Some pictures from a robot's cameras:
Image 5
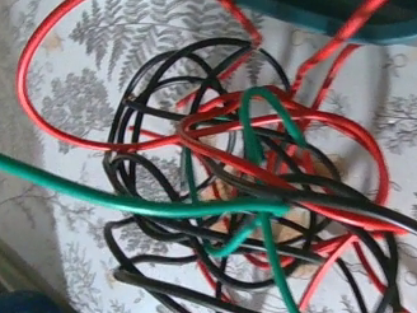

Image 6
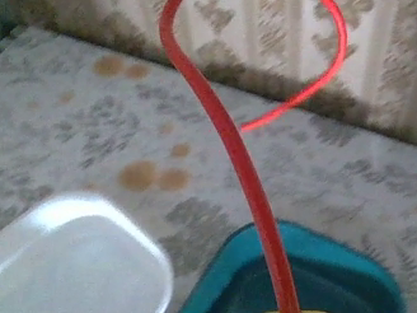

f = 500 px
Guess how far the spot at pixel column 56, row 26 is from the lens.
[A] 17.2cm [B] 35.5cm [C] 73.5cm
[C] 73.5cm
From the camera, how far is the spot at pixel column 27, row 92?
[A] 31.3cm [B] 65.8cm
[B] 65.8cm
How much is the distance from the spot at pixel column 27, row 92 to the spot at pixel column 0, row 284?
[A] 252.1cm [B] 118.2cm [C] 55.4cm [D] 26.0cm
[D] 26.0cm
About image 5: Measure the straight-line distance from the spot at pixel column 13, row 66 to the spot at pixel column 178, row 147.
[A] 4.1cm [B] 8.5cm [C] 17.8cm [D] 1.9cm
[C] 17.8cm
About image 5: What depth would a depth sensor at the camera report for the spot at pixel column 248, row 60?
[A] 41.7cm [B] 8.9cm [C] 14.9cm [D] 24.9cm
[D] 24.9cm
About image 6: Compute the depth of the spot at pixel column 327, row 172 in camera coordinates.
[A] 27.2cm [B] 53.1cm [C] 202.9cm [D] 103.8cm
[B] 53.1cm
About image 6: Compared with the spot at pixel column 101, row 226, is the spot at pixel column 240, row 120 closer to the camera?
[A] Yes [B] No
[B] No
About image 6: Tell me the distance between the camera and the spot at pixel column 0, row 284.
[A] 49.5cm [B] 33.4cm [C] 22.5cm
[A] 49.5cm
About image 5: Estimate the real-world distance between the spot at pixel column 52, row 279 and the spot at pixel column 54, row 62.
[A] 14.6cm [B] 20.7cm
[A] 14.6cm
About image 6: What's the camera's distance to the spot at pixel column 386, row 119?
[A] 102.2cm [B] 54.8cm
[B] 54.8cm
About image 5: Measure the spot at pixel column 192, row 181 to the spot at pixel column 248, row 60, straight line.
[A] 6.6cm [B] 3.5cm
[A] 6.6cm
